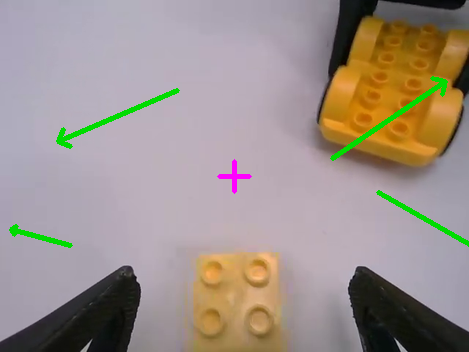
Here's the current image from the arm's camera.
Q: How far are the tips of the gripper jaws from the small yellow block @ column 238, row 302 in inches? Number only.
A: 0.3
